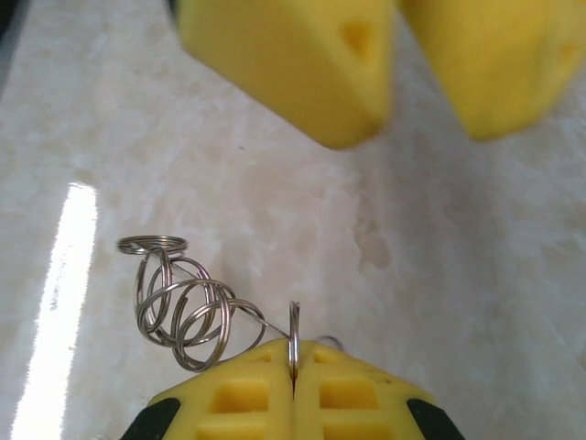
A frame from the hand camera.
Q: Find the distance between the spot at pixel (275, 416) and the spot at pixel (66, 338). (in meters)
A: 0.208 m
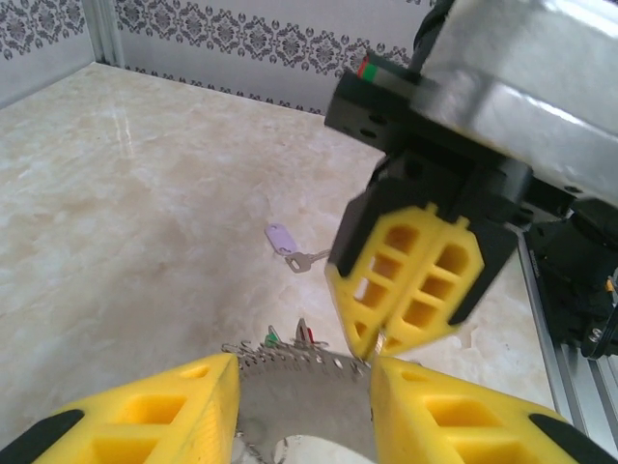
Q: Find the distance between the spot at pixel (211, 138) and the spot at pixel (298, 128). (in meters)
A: 0.136 m
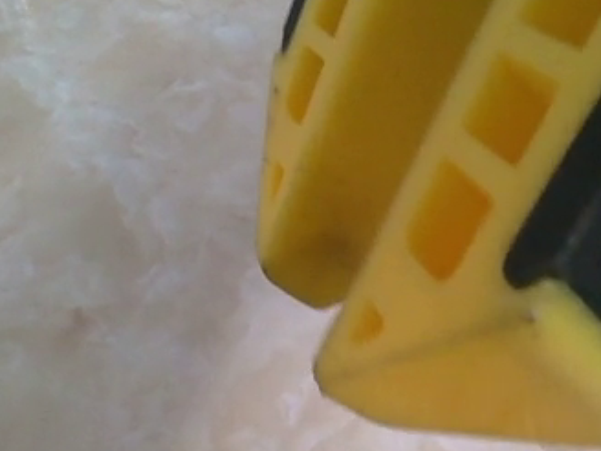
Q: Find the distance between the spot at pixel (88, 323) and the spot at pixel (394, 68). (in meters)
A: 0.209 m
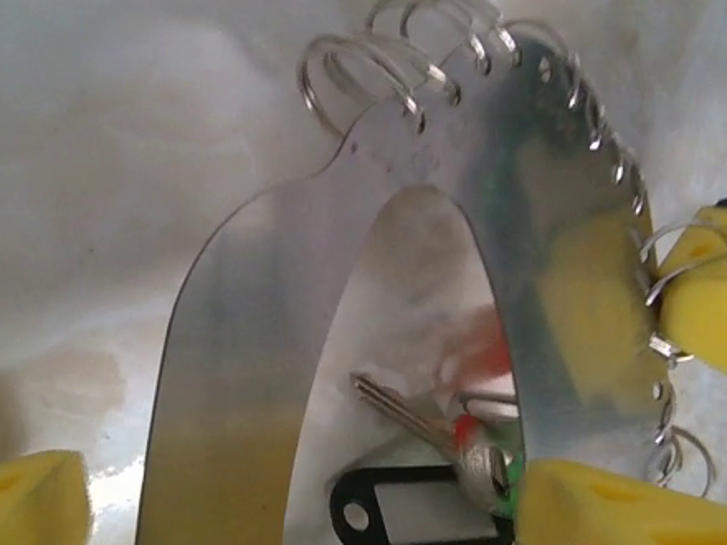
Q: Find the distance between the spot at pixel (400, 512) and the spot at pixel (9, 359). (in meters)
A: 0.096 m
